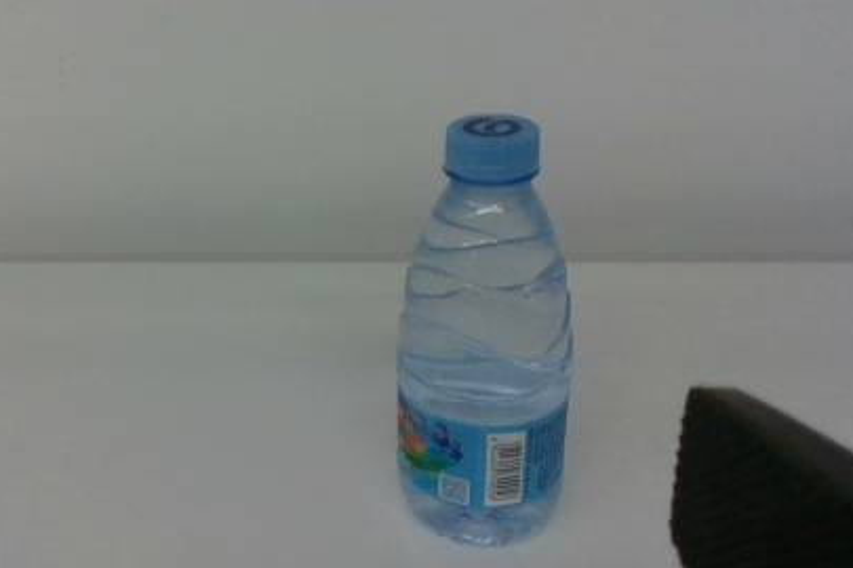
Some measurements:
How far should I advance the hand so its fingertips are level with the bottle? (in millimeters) 205 mm
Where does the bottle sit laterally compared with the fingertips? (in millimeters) 60 mm right
